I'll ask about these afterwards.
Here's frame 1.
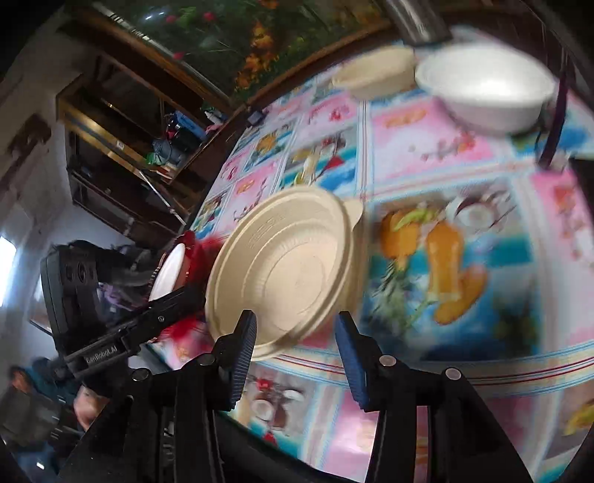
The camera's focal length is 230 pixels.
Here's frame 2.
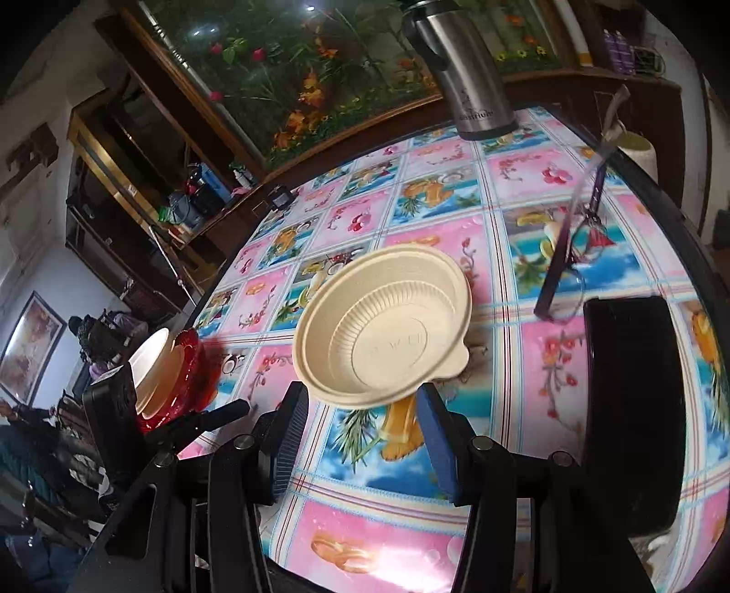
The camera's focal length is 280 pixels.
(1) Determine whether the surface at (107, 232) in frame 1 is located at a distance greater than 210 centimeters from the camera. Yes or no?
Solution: Yes.
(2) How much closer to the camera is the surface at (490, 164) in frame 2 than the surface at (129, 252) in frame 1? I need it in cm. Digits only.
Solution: 247.0
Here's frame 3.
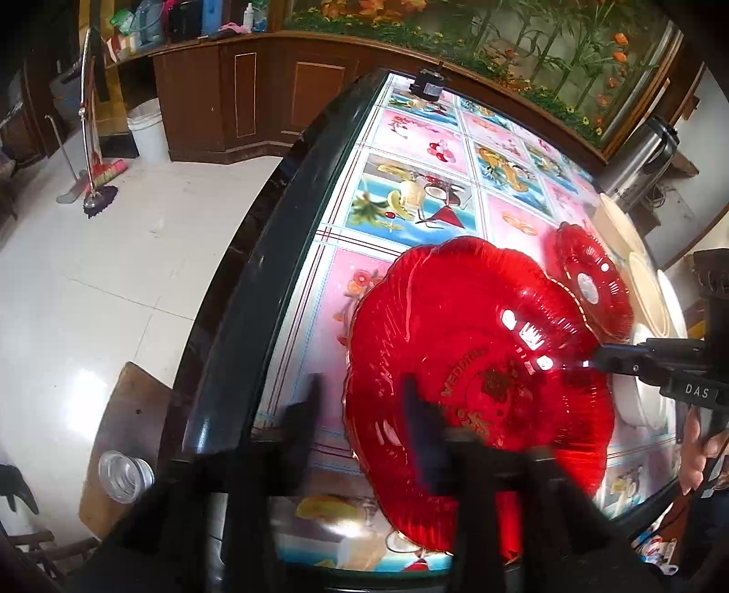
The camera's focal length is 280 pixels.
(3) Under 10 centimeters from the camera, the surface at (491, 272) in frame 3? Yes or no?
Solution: No.
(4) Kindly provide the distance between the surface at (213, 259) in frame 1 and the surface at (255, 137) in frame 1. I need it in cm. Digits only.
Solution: 37.1
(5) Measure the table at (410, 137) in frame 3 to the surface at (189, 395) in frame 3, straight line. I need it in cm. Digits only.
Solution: 37.2
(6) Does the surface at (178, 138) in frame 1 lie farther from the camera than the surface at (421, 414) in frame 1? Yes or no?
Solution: Yes.
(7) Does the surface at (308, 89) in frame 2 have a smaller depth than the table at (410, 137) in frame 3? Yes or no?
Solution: No.
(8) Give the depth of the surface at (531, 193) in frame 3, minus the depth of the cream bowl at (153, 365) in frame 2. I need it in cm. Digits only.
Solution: 5.2
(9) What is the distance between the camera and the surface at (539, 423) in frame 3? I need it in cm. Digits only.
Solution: 16.1
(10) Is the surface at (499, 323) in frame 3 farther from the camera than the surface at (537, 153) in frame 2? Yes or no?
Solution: No.
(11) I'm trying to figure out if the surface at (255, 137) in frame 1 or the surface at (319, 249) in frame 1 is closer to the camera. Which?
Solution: surface at (319, 249) in frame 1
